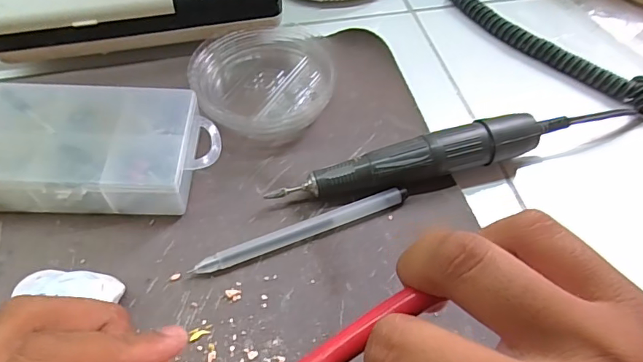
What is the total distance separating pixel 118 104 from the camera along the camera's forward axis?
0.272 m

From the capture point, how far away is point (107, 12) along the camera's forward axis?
295 mm

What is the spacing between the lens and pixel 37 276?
23.1 centimetres

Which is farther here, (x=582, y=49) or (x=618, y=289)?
(x=582, y=49)

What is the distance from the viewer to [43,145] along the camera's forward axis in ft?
0.835

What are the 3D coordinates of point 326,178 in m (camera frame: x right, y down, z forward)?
(0.003, -0.001, 0.266)

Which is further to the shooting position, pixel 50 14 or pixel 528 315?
pixel 50 14

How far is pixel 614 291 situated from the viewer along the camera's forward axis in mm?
130

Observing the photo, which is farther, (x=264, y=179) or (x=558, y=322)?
(x=264, y=179)

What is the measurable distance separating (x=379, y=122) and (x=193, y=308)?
0.549 feet

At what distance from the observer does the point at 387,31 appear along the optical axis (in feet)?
1.238

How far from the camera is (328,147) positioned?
0.991 feet

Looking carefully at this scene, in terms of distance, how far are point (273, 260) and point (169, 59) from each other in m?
0.179

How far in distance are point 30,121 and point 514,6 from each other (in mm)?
395

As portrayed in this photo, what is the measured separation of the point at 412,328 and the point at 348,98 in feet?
0.723

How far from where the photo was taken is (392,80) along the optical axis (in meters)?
0.333

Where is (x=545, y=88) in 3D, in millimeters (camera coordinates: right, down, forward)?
(170, -70, 353)

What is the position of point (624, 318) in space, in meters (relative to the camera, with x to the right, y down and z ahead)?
(0.080, 0.036, 0.122)

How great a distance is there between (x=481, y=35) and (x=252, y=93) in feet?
0.647

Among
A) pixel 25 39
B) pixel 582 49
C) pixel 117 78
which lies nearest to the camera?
pixel 25 39

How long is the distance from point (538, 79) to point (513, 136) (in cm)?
10.6

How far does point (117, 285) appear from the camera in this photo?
0.233 metres

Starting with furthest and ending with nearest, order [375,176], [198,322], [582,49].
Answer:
[582,49]
[375,176]
[198,322]
